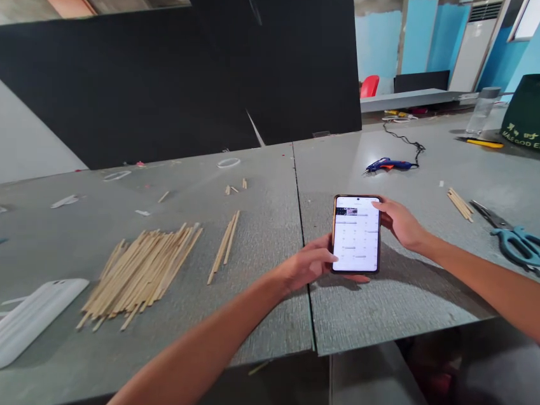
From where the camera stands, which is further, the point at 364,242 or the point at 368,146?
the point at 368,146

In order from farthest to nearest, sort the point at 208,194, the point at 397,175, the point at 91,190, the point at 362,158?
the point at 91,190 > the point at 208,194 > the point at 362,158 > the point at 397,175

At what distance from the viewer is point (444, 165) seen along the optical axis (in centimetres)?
50.1

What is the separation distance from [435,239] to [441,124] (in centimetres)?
86.7

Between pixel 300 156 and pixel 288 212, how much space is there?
37.1 centimetres

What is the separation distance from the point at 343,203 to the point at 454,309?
25.9cm

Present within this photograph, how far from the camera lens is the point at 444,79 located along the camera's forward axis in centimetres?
305.3

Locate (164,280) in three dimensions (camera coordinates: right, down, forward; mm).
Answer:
(-184, 192, 486)

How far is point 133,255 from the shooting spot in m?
0.571

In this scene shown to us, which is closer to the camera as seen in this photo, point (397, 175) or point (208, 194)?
point (397, 175)

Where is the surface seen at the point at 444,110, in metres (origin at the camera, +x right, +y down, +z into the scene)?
(0.908, -0.659, 0.858)

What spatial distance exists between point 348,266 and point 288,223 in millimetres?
218

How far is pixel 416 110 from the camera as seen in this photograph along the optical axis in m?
0.898

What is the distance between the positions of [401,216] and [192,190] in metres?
0.667

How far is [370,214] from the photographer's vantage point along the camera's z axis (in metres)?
0.306

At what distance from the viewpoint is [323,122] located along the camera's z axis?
33.64 inches

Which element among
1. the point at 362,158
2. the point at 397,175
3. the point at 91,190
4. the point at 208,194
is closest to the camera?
the point at 397,175

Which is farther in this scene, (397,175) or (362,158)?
(362,158)

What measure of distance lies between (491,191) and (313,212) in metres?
0.451

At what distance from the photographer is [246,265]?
0.448 meters

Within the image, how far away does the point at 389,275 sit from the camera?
0.315m

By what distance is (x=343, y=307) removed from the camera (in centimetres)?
31.1

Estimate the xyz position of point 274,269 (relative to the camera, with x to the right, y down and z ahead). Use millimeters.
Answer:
(10, 130, 325)
